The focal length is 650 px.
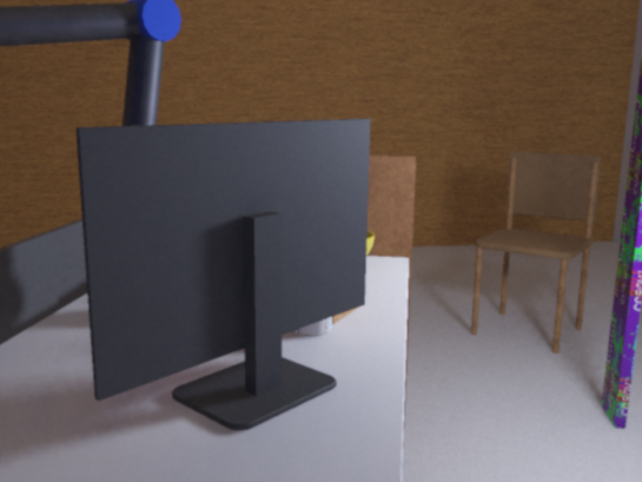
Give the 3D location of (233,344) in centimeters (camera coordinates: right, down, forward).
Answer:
(-12.9, 15.3, 94.7)

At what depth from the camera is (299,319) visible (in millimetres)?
1051

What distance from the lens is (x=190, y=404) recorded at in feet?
3.068

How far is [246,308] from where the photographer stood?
94.5 cm

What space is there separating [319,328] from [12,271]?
652 mm

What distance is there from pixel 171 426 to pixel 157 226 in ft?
0.933

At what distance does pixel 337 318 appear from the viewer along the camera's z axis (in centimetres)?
132.0

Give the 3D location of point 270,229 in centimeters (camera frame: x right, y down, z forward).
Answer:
(-7.3, -1.7, 93.1)

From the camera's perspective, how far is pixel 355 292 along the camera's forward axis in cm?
115.3

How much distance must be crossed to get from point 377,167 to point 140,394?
3.756ft

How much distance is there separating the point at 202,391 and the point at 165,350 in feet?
0.484

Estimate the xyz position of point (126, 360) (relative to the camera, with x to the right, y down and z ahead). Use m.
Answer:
(-0.246, 0.151, 0.810)

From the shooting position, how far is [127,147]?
2.515 ft

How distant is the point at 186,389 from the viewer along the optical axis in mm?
980

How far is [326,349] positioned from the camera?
3.860ft

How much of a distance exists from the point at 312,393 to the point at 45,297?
779 millimetres

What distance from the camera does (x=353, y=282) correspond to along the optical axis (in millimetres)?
1146

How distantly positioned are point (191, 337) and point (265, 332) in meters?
0.120
